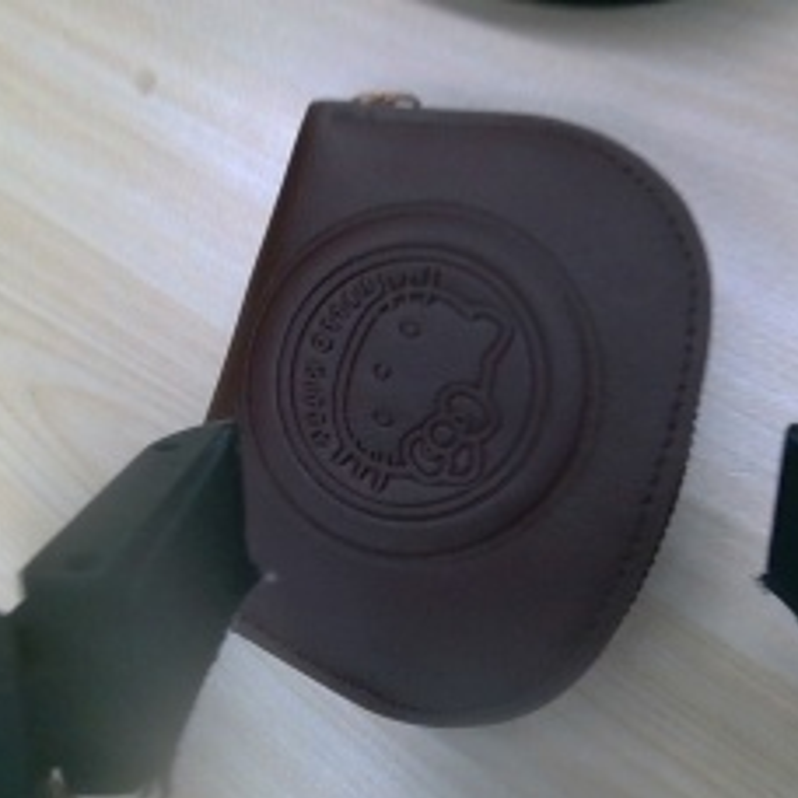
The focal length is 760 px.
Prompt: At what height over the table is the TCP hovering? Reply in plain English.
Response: To bring its tips level with the table, the hand must descend 1.7 in.

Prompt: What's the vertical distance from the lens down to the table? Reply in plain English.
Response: The camera is 6.1 in above the table.

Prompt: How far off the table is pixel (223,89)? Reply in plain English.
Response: Pixel (223,89) is 0.0 in above the table.

